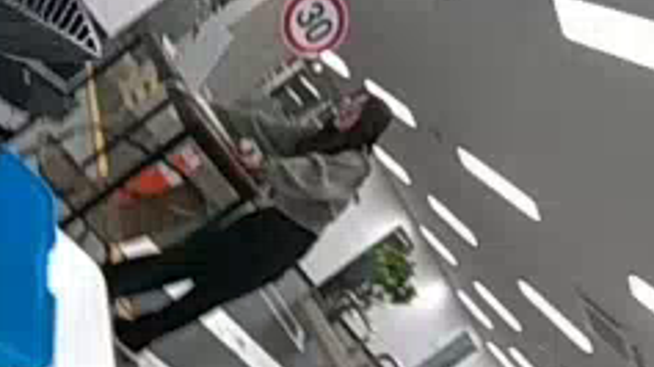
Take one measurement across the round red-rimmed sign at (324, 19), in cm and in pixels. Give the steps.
Actual span ~ 44.3 cm
Edges: (282, 19), (349, 19)
Span in pixels = 349 - 282 = 67 px
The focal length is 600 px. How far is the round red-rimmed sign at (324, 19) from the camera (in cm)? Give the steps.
Distance from the camera = focal length * actual span / span in pixels = 600 * 44.3 / 67 = 396.7 cm
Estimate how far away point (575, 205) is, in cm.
435.3
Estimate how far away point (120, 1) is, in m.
6.964
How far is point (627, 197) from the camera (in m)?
3.677
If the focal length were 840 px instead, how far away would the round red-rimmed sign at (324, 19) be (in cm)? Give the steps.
Distance from the camera = focal length * actual span / span in pixels = 840 * 44.3 / 67 = 555.4 cm
